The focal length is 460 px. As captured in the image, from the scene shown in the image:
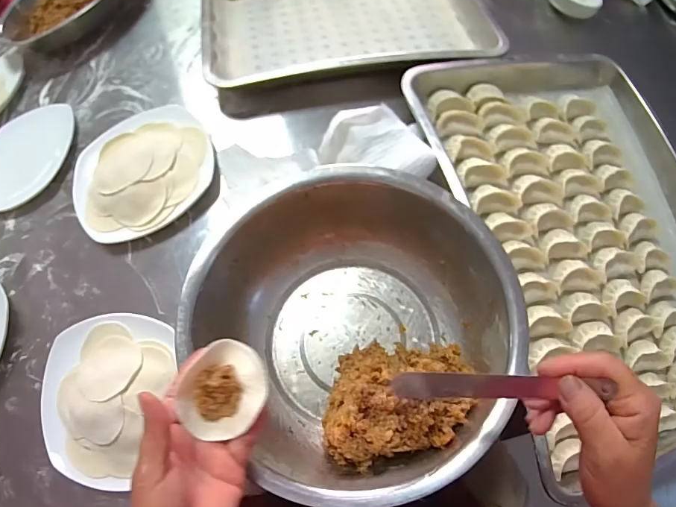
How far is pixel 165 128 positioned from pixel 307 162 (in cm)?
18.5

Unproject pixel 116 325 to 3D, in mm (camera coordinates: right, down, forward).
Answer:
(-230, 69, 432)

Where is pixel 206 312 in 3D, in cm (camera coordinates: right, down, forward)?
(-11.2, 4.9, 37.5)

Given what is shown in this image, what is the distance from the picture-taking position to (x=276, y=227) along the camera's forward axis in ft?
1.376

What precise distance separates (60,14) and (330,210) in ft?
2.174

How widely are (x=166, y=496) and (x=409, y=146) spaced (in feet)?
1.287

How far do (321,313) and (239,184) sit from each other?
0.170 meters

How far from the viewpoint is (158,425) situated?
24.0 cm

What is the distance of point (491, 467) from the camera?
1.584ft

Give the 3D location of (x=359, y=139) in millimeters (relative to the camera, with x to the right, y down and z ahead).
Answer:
(24, -120, 470)

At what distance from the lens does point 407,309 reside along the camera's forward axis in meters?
0.440

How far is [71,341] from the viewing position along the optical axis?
0.422 metres

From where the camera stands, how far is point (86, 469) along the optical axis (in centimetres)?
36.2

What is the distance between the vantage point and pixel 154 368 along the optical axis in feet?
1.317

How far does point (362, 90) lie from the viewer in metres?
0.540

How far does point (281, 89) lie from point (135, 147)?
0.190 meters

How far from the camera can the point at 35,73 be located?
60.8 centimetres

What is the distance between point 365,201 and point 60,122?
17.12 inches
